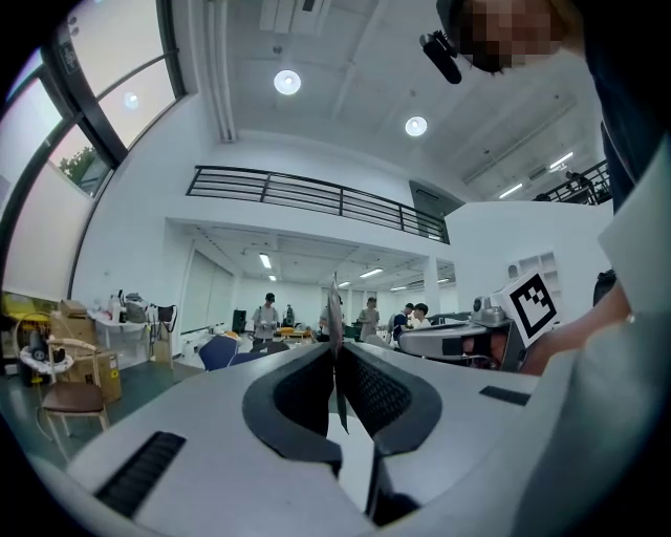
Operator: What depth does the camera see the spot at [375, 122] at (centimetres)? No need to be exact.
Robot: 382cm
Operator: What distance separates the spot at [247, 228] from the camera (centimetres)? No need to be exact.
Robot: 279cm
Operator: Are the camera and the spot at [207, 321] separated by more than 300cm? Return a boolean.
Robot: true
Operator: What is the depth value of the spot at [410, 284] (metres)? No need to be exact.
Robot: 7.57m
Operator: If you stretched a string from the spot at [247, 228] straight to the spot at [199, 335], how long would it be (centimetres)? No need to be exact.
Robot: 426cm
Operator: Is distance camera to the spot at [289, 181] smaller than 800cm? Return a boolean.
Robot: true
